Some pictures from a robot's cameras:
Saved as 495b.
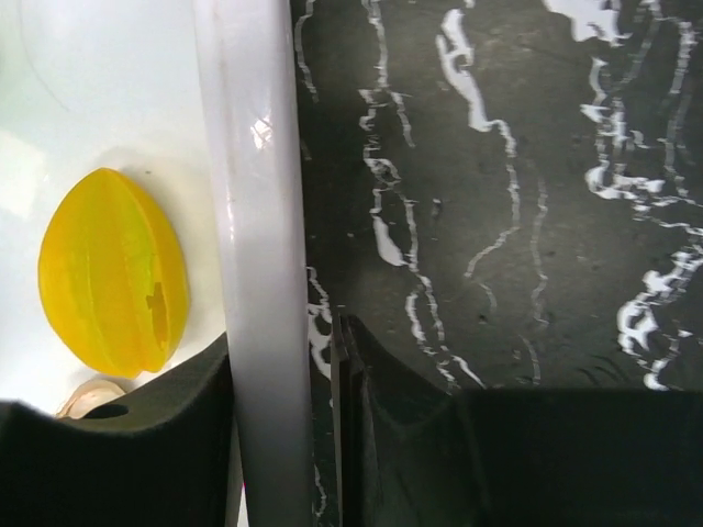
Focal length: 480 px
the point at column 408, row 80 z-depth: 212 millimeters
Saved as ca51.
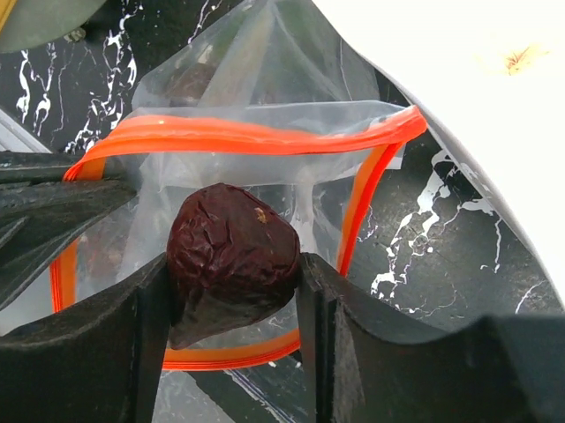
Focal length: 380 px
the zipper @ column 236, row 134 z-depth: 117 millimeters
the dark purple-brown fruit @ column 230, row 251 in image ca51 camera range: 116 millimeters
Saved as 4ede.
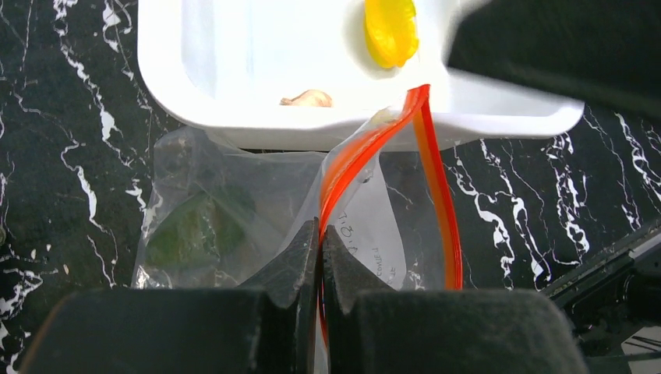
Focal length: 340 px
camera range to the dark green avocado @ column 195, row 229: 316 millimeters
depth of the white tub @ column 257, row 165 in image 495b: 88 millimeters
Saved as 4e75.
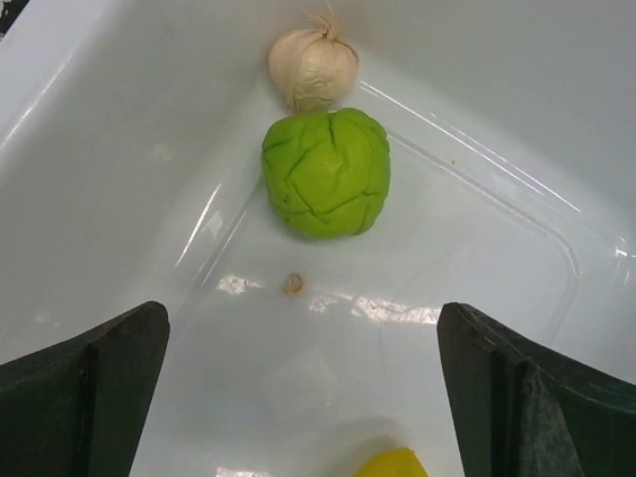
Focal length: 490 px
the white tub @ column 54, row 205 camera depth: 177 millimeters
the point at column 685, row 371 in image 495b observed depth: 242 millimeters
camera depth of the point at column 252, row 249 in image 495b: 92 millimeters
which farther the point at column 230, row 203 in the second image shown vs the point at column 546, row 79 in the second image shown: The point at column 546, row 79 in the second image shown
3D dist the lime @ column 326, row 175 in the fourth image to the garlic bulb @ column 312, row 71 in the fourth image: 68 millimeters
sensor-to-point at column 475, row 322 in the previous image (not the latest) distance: 32 millimeters
